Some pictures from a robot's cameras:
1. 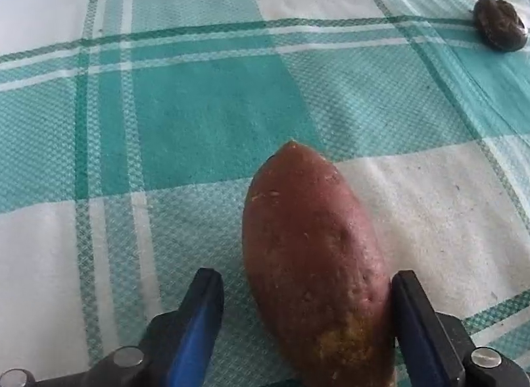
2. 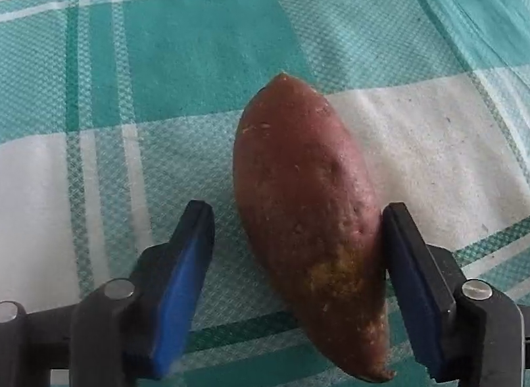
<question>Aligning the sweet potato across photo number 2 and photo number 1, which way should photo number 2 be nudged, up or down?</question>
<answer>Down</answer>
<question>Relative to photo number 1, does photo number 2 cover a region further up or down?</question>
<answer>Down</answer>
